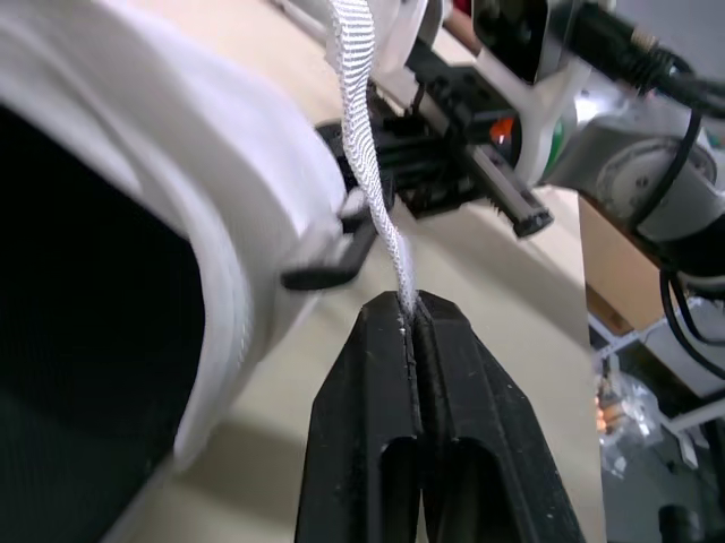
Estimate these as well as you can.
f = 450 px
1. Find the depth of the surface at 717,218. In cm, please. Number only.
22.7
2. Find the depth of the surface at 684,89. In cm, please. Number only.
12.8
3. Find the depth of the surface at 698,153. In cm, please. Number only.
21.3
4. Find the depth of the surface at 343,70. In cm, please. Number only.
8.0
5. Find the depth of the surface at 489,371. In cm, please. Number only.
7.0
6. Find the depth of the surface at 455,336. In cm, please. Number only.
7.5
